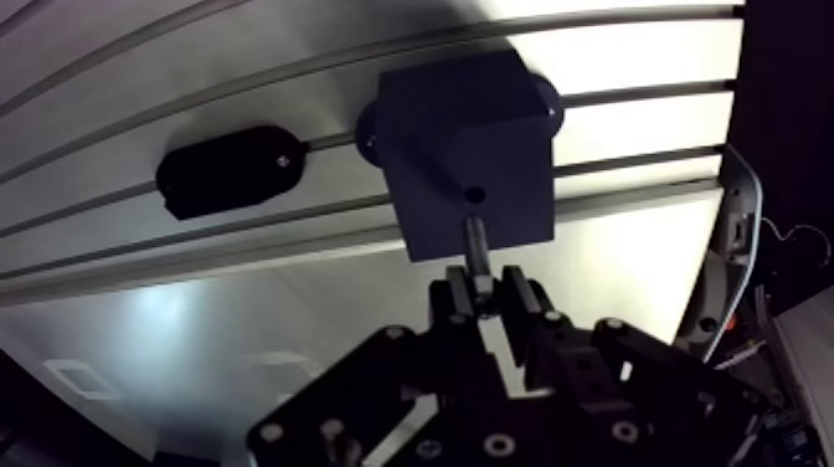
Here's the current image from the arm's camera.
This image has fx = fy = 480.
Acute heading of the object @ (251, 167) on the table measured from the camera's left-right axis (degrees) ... 10
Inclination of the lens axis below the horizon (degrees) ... 49
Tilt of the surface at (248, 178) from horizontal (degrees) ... 21
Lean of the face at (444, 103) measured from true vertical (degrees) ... 4
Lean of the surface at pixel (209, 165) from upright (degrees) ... 52
